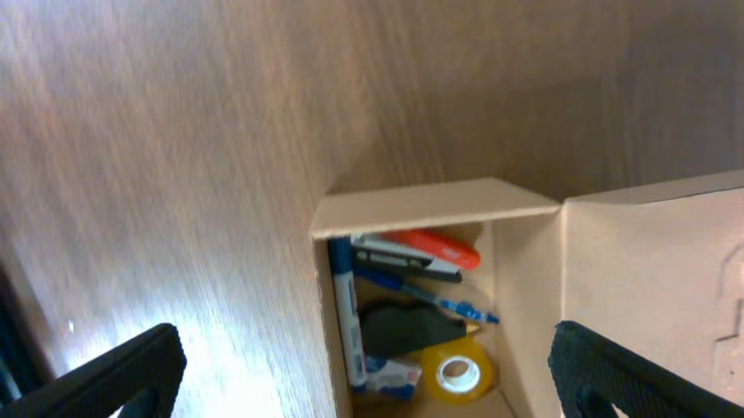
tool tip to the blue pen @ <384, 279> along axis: 172 millimetres
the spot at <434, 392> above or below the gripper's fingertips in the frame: below
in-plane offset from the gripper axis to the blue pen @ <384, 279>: right by 9 millimetres, then down by 107 millimetres
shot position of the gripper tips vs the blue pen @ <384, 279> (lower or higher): lower
